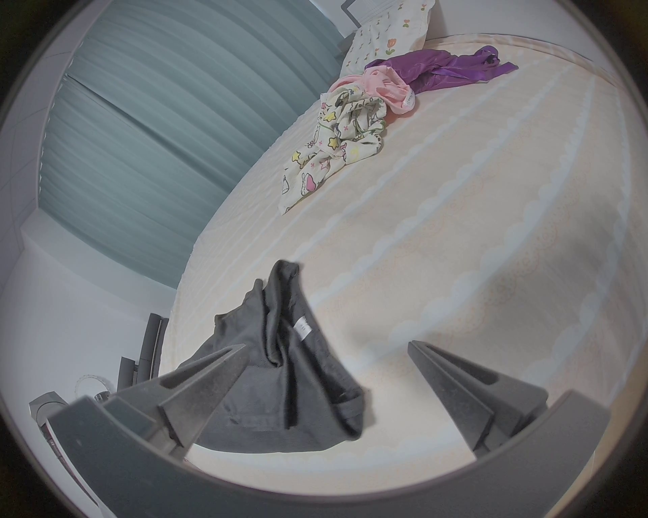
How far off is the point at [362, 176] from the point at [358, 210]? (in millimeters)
64 millimeters
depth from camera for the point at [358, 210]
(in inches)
8.2 inches
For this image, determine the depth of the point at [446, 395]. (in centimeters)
5.2 centimeters
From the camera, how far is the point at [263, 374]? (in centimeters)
17.3 centimeters
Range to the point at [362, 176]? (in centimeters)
23.1 centimeters
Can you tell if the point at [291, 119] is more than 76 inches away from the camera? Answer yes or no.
No
